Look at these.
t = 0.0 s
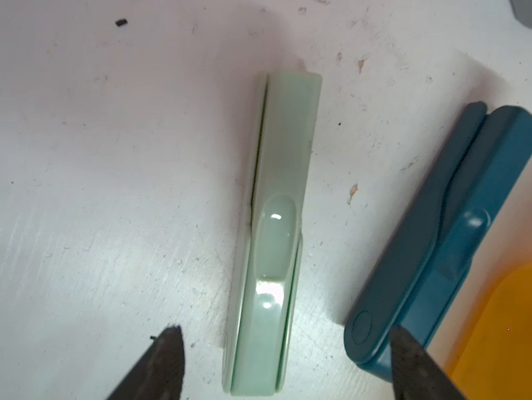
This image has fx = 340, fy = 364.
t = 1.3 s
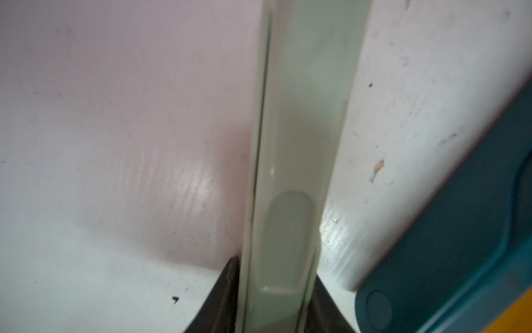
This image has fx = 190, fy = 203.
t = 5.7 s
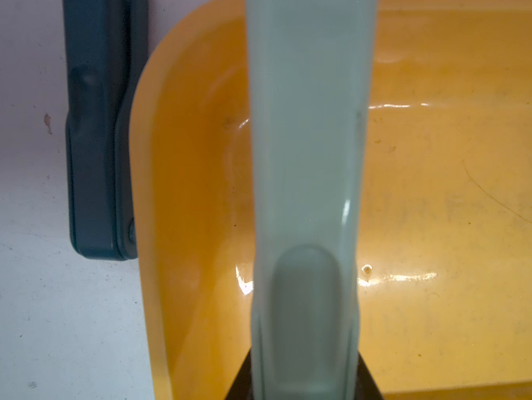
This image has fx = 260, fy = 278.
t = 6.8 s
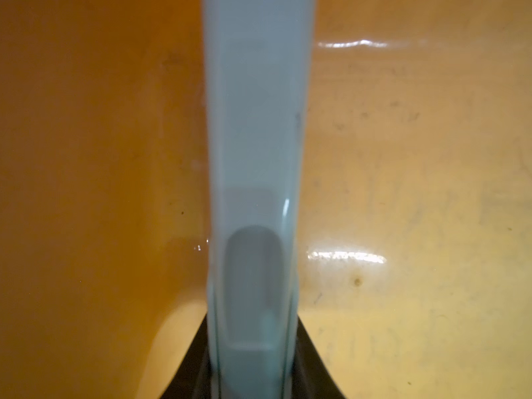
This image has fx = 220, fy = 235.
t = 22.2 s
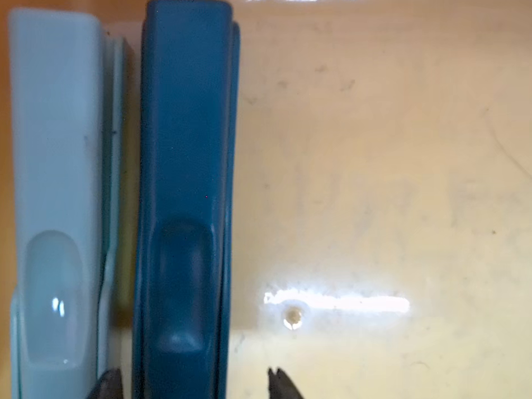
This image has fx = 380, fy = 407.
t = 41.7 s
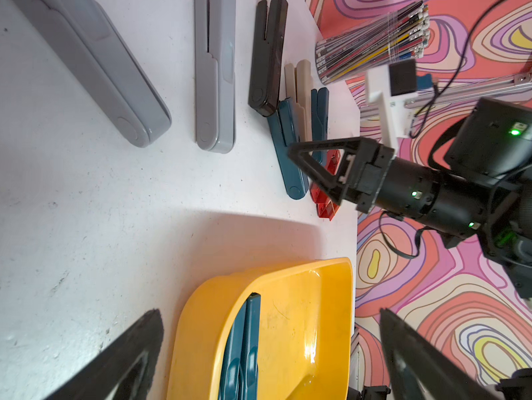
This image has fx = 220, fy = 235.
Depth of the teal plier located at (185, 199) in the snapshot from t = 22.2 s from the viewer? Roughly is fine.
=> 88 mm
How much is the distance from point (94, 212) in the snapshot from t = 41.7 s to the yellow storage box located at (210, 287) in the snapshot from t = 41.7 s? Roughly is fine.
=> 103 mm
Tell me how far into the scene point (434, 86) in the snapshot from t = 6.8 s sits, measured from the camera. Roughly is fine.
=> 97 mm
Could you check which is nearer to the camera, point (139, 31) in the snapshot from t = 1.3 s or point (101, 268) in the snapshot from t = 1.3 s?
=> Point (139, 31) in the snapshot from t = 1.3 s
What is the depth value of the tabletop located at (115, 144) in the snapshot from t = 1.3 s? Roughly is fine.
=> 77 mm
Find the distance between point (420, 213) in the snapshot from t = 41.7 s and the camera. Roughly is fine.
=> 231 mm
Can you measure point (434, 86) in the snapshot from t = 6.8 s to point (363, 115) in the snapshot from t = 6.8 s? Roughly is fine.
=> 30 mm
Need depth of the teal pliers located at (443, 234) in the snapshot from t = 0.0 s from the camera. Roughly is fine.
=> 163 mm
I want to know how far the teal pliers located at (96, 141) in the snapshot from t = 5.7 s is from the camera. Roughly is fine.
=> 142 mm
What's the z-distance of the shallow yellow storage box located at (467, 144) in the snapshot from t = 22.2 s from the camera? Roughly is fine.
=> 138 mm
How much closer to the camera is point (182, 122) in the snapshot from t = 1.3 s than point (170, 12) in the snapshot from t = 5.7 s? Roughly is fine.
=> 87 mm
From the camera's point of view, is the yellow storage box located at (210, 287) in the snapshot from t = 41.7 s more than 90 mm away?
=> Yes
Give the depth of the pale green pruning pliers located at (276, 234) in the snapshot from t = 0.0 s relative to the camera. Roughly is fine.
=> 156 mm
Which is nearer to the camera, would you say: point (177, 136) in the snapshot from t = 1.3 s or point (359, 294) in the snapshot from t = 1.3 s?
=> Point (177, 136) in the snapshot from t = 1.3 s
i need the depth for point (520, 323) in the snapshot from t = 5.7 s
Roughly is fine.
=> 168 mm
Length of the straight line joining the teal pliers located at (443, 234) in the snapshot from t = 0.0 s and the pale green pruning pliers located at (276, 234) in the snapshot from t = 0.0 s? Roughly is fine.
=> 80 mm
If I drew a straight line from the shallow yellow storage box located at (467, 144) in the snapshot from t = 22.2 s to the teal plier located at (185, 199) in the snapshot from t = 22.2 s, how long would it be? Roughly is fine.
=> 98 mm
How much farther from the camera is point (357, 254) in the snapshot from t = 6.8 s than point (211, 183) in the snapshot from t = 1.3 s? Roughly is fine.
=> 31 mm
